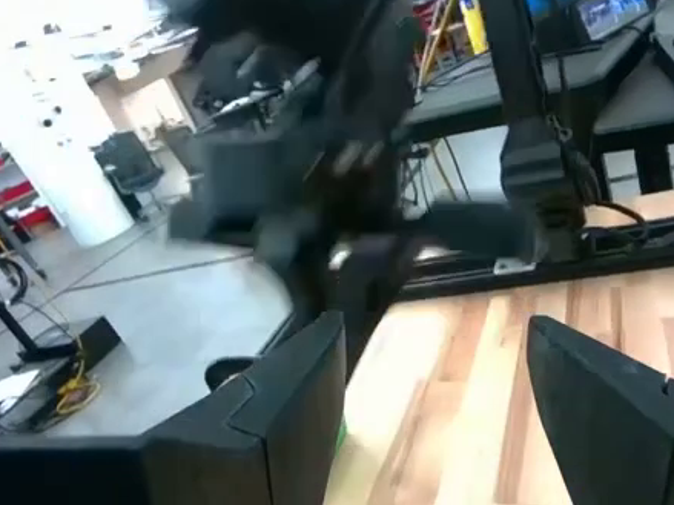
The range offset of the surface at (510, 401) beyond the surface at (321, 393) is 34.3 cm.
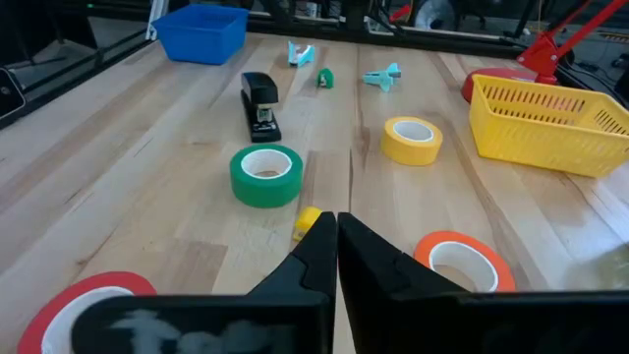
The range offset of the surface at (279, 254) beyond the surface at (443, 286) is 17.1 cm.
